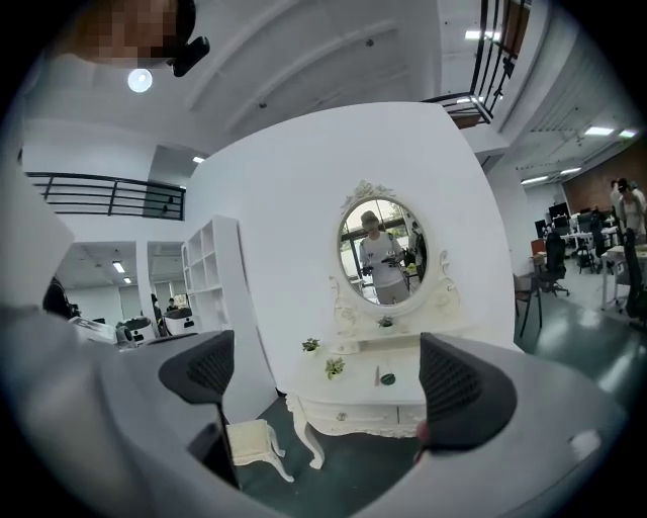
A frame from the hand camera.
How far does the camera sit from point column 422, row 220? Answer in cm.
64.3
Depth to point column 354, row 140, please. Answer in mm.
809
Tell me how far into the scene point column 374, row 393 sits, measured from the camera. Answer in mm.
403
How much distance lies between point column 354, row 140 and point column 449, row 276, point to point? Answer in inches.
37.3
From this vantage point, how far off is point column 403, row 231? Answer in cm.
71.4
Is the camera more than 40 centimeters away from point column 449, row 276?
Yes
